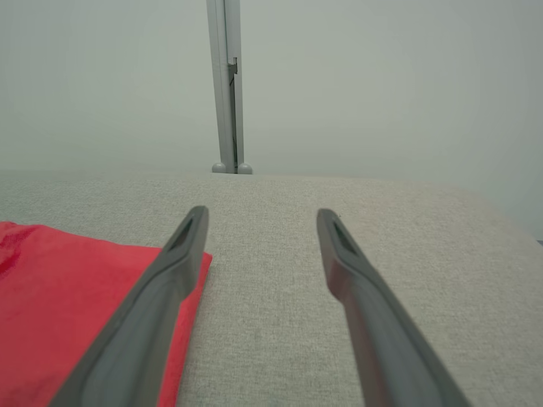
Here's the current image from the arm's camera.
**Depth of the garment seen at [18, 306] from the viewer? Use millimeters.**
198

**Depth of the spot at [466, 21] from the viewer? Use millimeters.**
526

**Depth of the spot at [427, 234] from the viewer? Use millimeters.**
317

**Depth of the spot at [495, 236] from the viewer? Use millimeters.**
322

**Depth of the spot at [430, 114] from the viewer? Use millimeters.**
628

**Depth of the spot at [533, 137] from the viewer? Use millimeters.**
636

